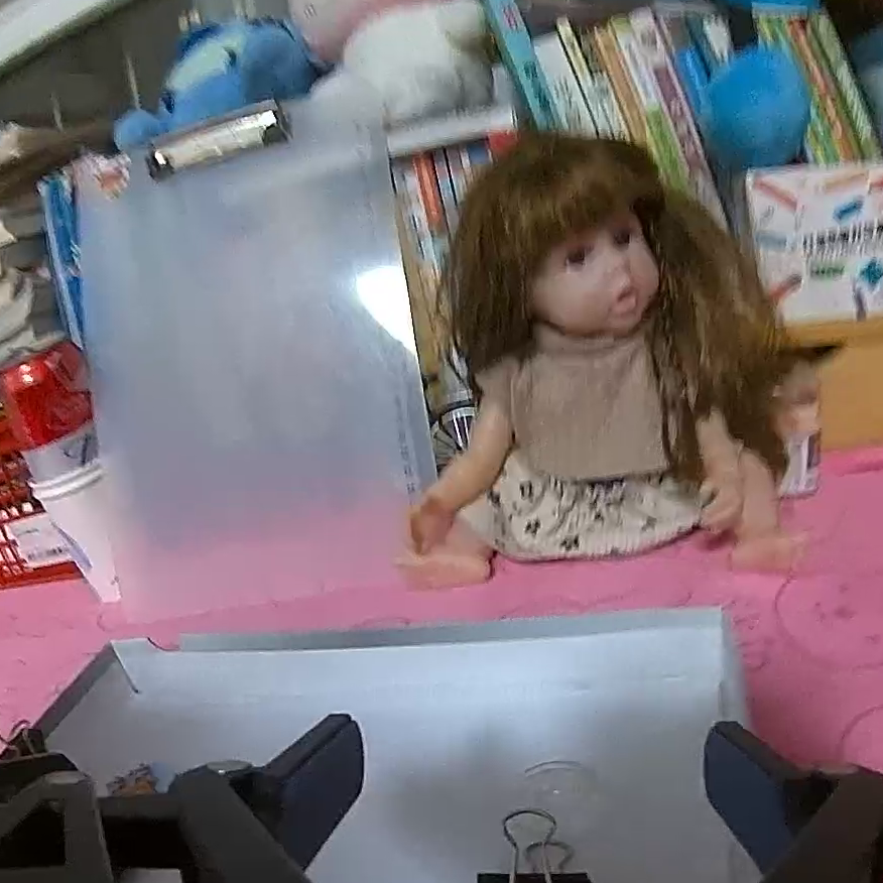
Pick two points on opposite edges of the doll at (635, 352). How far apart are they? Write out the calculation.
Physical size ≈ 17.9 cm
Endpoints: (460, 361), (778, 346)
Apparent size = √((778 − 460)² + (361 − 346)²) = 318 px
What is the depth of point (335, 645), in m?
0.323
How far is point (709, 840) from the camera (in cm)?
22.8
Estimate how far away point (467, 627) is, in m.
0.310
